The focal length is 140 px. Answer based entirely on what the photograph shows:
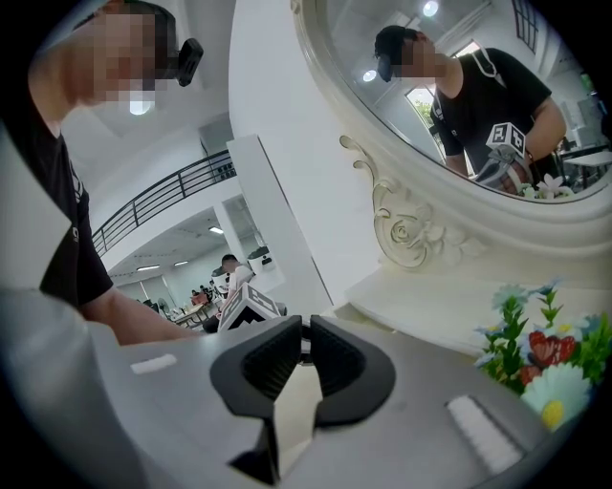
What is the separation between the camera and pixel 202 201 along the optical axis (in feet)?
9.275

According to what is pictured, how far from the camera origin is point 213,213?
3.291 metres

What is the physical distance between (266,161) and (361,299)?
1.129 metres

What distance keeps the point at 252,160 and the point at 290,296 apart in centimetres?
107.6

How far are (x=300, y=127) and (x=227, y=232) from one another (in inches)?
119.91

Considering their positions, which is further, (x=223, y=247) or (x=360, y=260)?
(x=223, y=247)

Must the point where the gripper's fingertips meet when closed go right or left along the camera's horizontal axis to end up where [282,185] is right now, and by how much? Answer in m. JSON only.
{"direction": "left", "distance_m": 0.165}

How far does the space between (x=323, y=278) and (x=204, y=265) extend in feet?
20.089

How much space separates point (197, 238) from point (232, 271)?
136.65 inches

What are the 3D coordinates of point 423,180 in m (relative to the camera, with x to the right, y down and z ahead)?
(0.167, -0.092, 0.162)

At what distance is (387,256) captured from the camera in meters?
0.307

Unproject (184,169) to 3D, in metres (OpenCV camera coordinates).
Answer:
(-3.141, -1.953, 2.793)

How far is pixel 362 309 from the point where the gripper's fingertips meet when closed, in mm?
224

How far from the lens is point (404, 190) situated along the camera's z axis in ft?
0.670

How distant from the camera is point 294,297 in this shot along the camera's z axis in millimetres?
1051

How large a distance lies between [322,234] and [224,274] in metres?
2.051

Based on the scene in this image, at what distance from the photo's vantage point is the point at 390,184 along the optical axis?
0.733ft

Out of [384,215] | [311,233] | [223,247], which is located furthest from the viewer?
[223,247]

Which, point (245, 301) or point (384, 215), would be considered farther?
point (384, 215)

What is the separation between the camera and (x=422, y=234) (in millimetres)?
206

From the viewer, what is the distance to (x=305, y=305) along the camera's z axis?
107.8 centimetres

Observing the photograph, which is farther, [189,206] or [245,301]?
[189,206]

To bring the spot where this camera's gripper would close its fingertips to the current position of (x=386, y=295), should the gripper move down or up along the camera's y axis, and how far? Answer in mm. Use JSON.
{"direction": "down", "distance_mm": 50}

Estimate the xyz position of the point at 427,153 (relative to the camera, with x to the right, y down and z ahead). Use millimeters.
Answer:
(181, -137, 154)

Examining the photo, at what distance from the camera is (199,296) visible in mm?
5101

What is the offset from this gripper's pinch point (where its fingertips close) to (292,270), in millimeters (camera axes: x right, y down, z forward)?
(-96, 137, 941)

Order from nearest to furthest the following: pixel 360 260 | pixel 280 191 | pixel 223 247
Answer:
1. pixel 360 260
2. pixel 280 191
3. pixel 223 247
